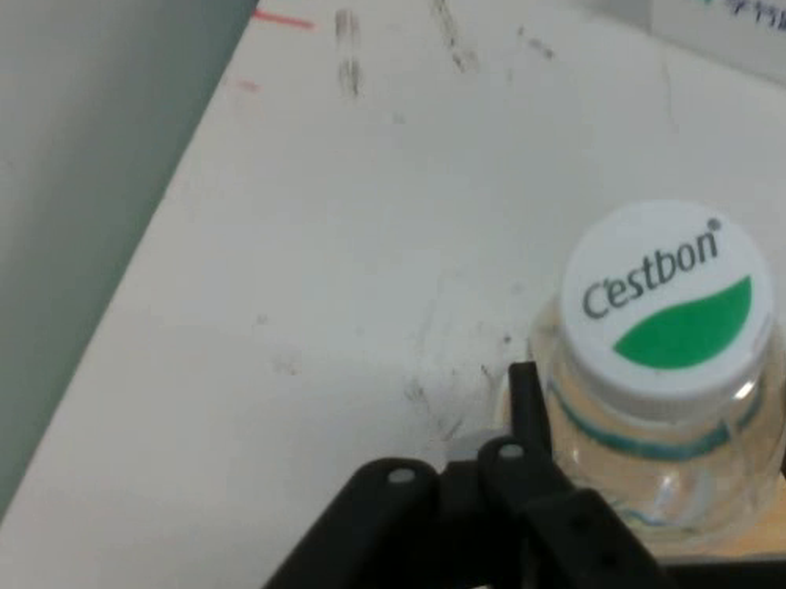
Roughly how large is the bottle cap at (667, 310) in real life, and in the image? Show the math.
Actual size ~ 3.7 cm
Edges: (667, 201), (667, 418)
Apparent size = 418 - 201 = 217 px
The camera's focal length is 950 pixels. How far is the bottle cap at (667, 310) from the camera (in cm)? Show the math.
Distance = focal length * actual size / apparent size = 950 * 3.7 / 217 = 16.2 cm
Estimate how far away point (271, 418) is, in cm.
39.4
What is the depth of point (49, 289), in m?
0.562
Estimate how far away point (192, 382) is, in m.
0.404
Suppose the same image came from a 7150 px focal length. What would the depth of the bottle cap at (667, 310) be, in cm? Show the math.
Distance = focal length * actual size / apparent size = 7150 * 3.7 / 217 = 121.9 cm
